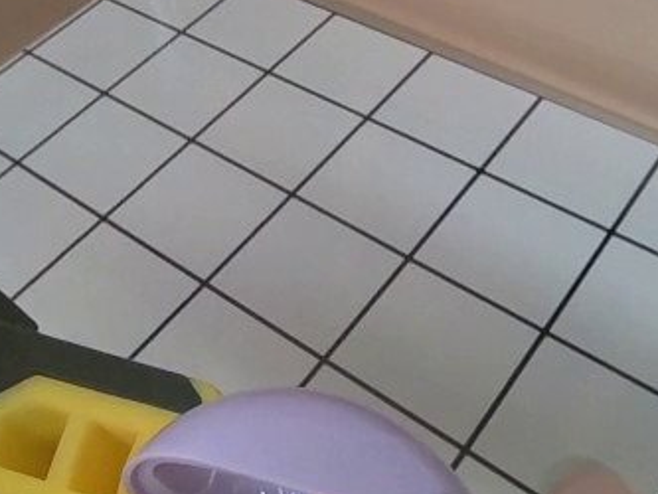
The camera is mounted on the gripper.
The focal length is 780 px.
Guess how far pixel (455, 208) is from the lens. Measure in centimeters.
Looking through the camera, pixel (455, 208) is about 57.9 cm away.

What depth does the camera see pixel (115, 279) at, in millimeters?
Pixel (115, 279) appears at a camera distance of 531 mm.

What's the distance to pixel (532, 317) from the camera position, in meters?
The distance between the lens and pixel (532, 317) is 0.523 m.

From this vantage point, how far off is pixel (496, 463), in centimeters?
In camera coordinates, pixel (496, 463) has a depth of 46.0 cm.

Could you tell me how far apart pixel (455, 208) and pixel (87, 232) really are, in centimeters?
The distance from pixel (455, 208) to pixel (87, 232) is 26.7 cm.

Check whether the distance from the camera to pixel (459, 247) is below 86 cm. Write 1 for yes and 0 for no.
1

